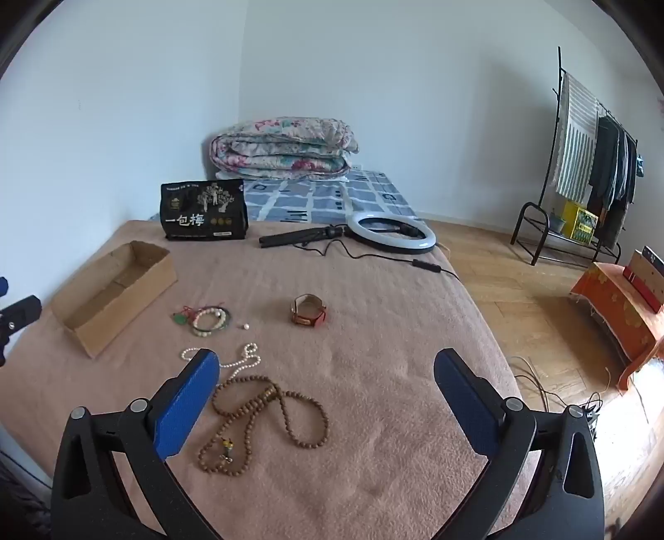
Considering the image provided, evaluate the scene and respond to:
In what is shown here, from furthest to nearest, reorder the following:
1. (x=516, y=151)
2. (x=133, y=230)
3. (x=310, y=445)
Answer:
(x=516, y=151) → (x=133, y=230) → (x=310, y=445)

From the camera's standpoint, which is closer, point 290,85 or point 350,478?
point 350,478

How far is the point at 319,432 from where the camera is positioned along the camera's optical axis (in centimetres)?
24.3

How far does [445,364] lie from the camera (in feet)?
0.312

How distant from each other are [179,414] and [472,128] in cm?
201.0

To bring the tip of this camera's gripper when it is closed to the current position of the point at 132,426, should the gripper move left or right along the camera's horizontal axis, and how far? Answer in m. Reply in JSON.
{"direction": "left", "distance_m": 0.059}

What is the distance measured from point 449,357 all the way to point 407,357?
267 millimetres

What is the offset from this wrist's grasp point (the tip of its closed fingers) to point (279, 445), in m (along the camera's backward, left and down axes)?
(-0.096, 0.053, 0.145)

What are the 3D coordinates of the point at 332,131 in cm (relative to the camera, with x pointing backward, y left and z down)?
(-104.6, -2.3, -66.6)

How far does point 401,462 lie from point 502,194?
2.085 metres

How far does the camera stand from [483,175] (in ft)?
5.080

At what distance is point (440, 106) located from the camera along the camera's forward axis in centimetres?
132.1

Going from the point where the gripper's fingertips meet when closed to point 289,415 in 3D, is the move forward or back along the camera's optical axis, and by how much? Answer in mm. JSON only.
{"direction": "forward", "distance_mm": 129}

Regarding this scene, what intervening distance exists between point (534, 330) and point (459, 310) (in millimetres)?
796

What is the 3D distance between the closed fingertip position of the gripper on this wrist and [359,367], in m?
0.215

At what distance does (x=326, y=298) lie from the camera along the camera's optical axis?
0.442m

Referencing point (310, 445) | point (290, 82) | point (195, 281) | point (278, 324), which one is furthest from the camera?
point (290, 82)

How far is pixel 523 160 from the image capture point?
1418mm

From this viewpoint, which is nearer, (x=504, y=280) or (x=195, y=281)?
(x=195, y=281)

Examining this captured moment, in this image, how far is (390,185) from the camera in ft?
4.211

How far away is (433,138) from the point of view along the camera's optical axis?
145.0 cm

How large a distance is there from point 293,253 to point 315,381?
0.326 metres

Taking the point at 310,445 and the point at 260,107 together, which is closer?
the point at 310,445

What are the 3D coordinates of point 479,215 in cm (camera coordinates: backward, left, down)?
(-172.4, -119.8, -47.4)

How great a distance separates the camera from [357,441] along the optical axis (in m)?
0.235

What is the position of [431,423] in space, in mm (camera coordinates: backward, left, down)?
(-249, -124, 176)

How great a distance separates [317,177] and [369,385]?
1106mm
